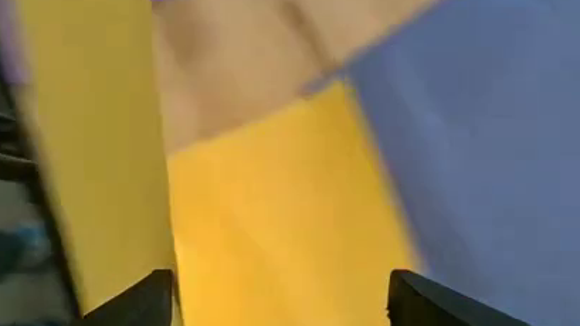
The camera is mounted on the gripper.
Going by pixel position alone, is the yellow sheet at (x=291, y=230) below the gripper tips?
No
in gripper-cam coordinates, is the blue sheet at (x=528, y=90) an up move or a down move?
Up
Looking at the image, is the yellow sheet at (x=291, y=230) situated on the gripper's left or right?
Right
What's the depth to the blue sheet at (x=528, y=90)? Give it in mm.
Roughly 259 mm
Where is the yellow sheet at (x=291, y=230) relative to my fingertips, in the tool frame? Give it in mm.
20 mm to the right, 59 mm down, 177 mm forward
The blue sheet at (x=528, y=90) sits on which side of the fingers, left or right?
Right
